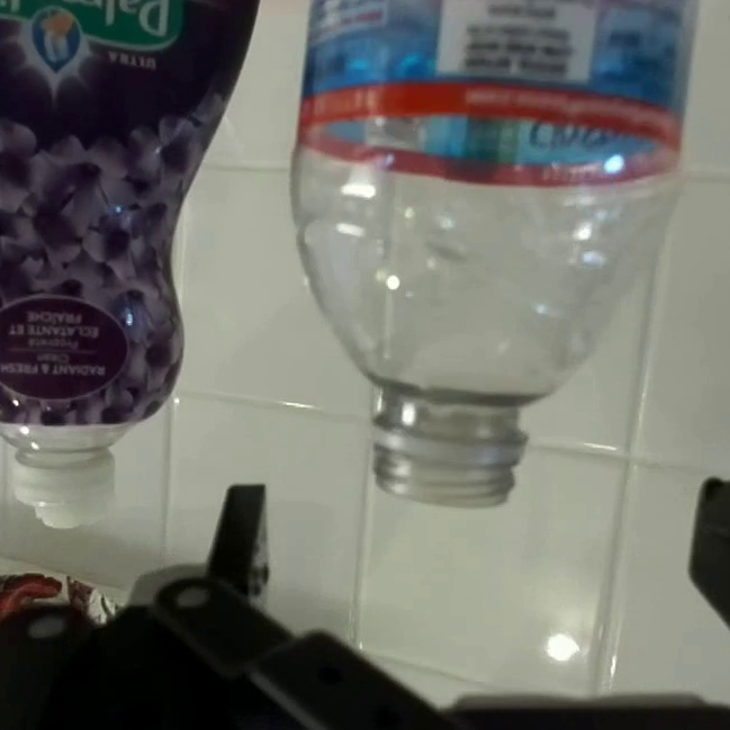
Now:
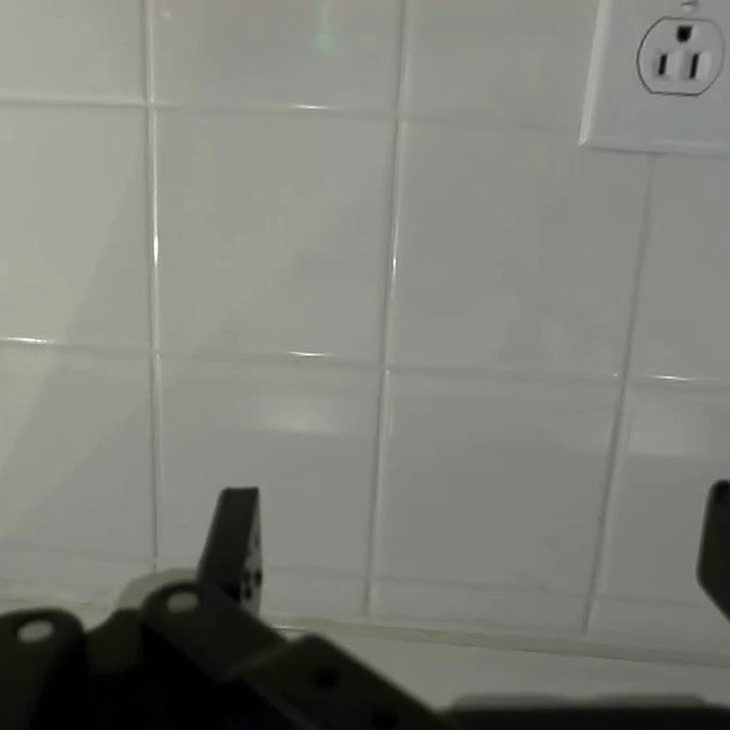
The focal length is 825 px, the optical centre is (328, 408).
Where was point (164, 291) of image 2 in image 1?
[622, 660]
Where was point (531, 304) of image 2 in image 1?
out of view
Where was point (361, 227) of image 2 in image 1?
out of view
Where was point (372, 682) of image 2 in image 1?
on the gripper
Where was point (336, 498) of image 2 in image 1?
out of view
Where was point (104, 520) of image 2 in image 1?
out of view
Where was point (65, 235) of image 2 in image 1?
[516, 581]
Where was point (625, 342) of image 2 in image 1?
out of view
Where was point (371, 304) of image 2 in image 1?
out of view
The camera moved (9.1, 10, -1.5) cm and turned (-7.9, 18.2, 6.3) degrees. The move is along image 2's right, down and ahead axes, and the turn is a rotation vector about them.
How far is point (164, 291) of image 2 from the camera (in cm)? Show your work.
Match in image 1: (622, 660)
Lens distortion: small
Without the rotation = (622, 660) rotated by (7.9, -18.2, -6.3) degrees = (362, 511)
Parallax in y = 511 - 291 = 220 px
Pixels from centre = 511 - 408 = 103 px
Depth = (focal length · move down - pixels from centre · move ahead) / parallax = (825 · 10 - 103 · (-1.5)) / 220 = (8250 - (-154.5)) / 220 = 8404.5 / 220 = 38.2 cm
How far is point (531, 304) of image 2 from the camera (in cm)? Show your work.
Match in image 1: out of view, so can't triangulate
Depth by eye ≈ 36.7 cm
